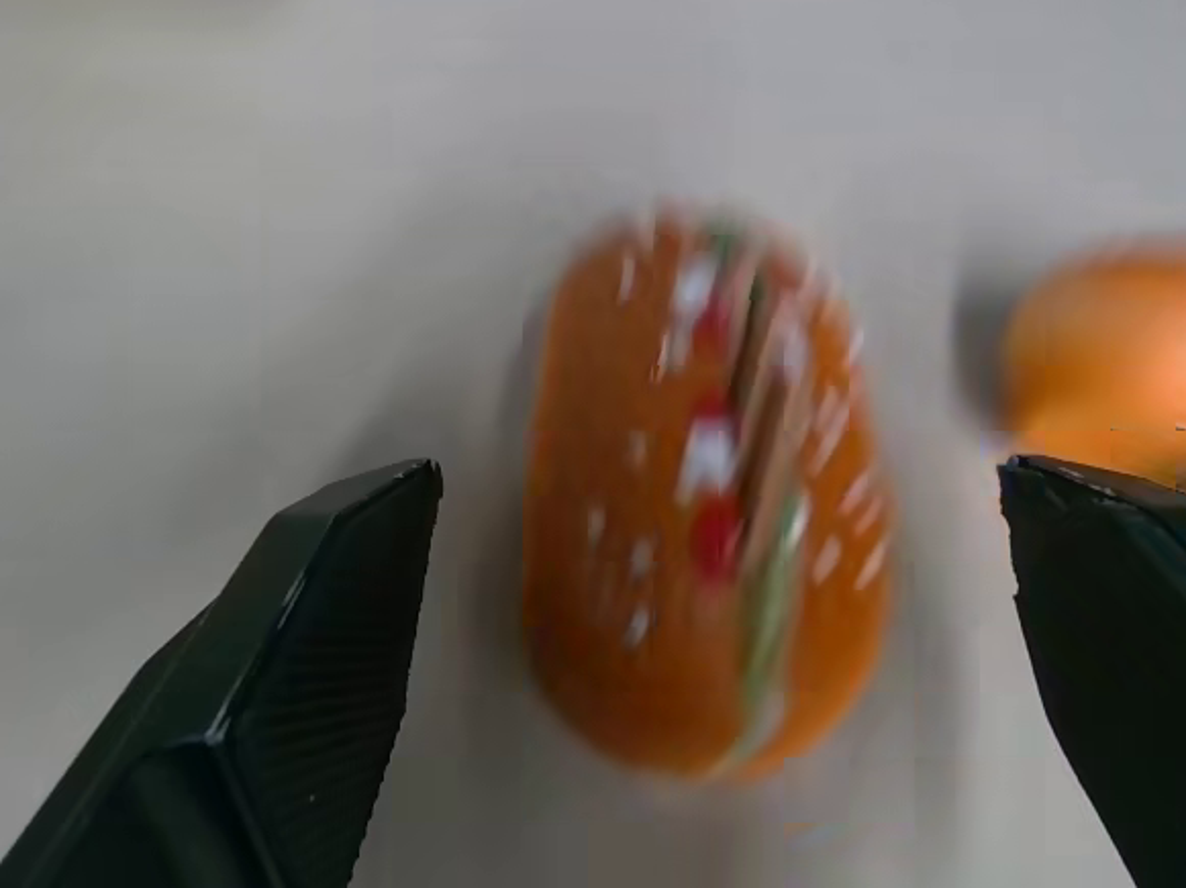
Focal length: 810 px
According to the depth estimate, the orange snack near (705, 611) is 0.098 m from the camera.
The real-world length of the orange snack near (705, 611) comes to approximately 0.083 m.
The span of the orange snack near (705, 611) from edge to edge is 0.052 m.
